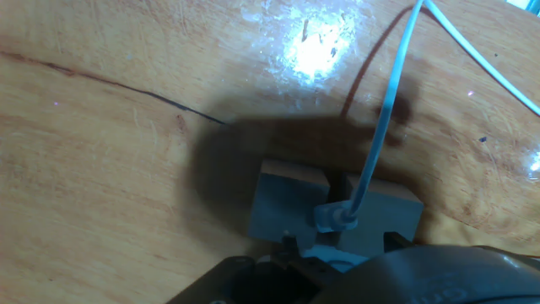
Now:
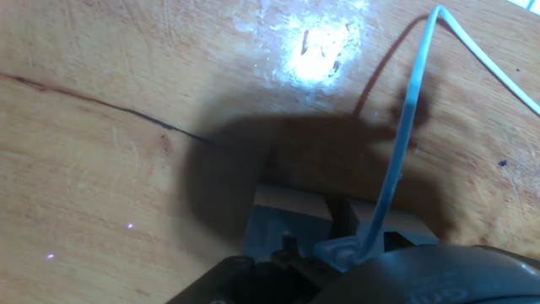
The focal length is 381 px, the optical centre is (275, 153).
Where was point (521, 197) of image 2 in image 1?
[500, 169]
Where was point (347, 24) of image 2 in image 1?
[342, 14]
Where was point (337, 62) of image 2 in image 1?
[334, 49]
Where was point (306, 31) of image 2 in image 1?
[306, 21]
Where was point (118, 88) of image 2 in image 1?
[138, 73]
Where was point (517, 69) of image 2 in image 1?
[495, 54]
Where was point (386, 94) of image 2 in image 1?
[378, 77]
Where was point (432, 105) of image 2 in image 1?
[419, 87]
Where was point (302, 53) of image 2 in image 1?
[302, 40]
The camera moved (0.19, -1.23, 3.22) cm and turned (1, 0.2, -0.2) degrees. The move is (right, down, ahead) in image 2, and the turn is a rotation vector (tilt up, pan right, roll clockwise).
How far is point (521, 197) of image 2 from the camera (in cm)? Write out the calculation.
In image 1: (500, 169)
Lens distortion: small
Without the rotation = (500, 169) rotated by (-1, -0.2, 0.2) degrees = (498, 176)
Parallax in x = 498 - 521 = -23 px
Pixels from centre = 498 - 275 = 223 px
Depth = (focal length * move right - pixels from centre * move ahead) / parallax = (381 * 0.19 - 223 * 3.22) / (-23) = (72.39 - 718.06) / (-23) = -645.67 / (-23) = 28.1 cm
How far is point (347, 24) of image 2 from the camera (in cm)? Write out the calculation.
In image 1: (342, 14)
Lens distortion: small
Without the rotation = (342, 14) rotated by (-1, -0.2, 0.2) degrees = (341, 22)
Parallax in x = 341 - 347 = -6 px, too small to triangulate
Estimated depth: about 25.7 cm
